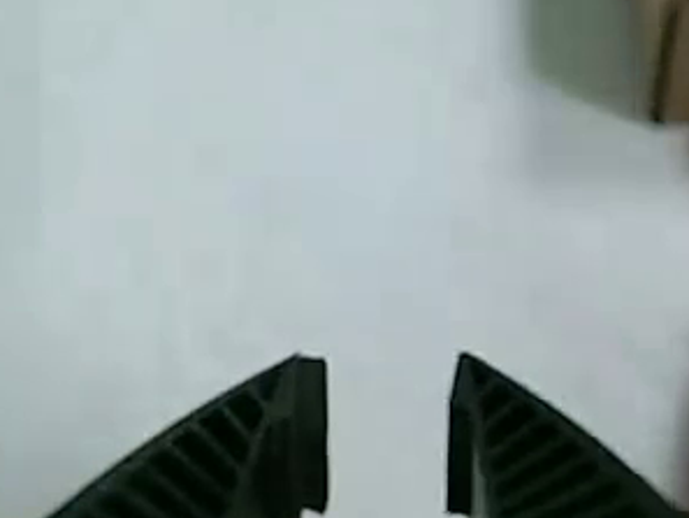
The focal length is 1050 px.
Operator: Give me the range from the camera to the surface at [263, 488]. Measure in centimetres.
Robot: approx. 11.5 centimetres
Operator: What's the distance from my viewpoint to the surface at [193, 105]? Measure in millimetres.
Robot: approx. 308 millimetres
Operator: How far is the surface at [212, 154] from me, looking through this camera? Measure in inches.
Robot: approx. 11.7 inches
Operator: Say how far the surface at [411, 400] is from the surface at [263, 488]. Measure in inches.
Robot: approx. 5.3 inches
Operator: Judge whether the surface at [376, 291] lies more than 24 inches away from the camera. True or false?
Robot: false
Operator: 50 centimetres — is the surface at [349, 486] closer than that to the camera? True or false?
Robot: true
